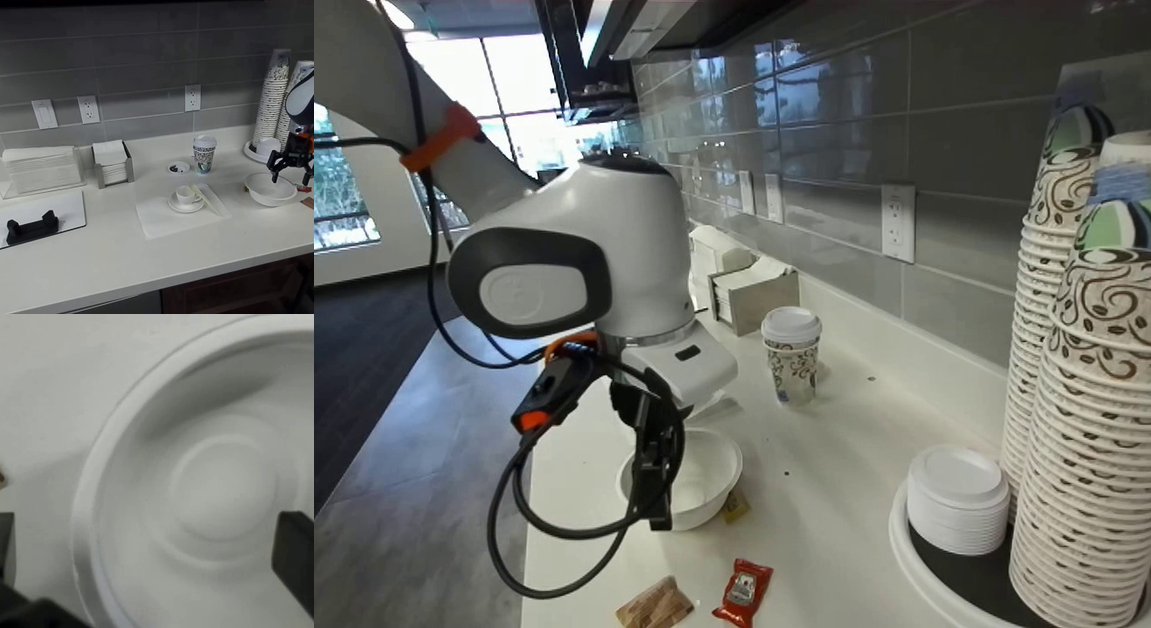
The difference in camera distance, the surface at (76, 393) minus the surface at (274, 557), is 0.04 m.
Between the surface at (113, 557) and the surface at (77, 341), the nearer to the camera turns out to be the surface at (77, 341).
Along the camera's viewing axis, the surface at (90, 386) is 0.21 m out.
From the viewpoint of this photo, the surface at (172, 572) is 0.25 m away.
The distance from the camera to the surface at (113, 525) is 0.23 m.
Measured point to point, the surface at (76, 393) and the surface at (172, 572) are 0.10 m apart.
